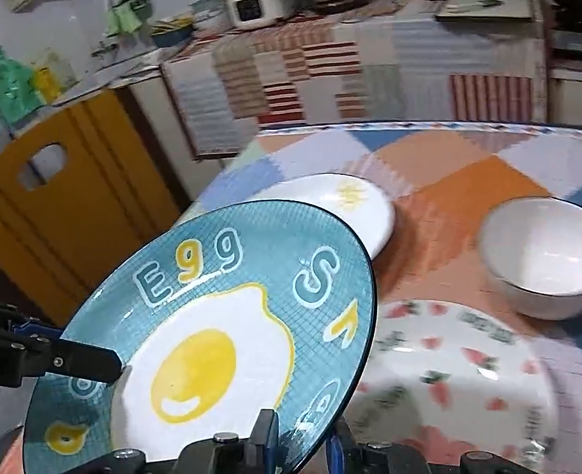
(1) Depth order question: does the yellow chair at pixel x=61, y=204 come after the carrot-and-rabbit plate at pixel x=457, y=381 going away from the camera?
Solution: yes
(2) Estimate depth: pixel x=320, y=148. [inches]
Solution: 26.8 in
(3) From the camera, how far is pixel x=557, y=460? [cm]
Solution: 23.8 cm
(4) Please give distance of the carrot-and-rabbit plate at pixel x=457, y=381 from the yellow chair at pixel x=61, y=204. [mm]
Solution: 643 mm
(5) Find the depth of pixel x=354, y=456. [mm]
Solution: 94 mm
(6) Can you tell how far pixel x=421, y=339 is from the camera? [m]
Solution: 0.331 m
